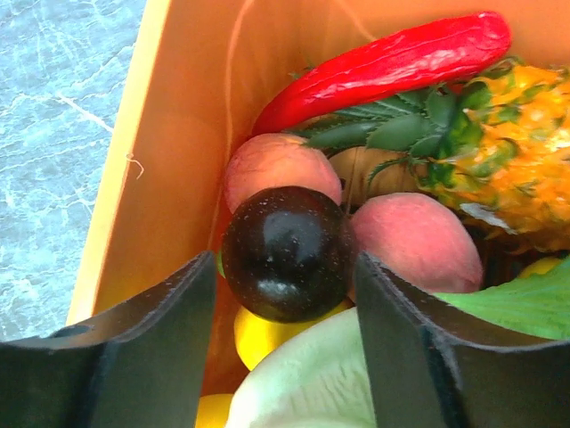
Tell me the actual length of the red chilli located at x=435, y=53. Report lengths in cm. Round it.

12cm

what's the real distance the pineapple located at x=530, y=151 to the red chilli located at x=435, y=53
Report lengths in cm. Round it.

6cm

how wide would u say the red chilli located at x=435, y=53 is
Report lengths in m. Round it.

0.03m

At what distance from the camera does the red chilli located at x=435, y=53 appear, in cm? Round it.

18cm

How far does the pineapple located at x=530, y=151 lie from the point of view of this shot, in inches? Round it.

7in

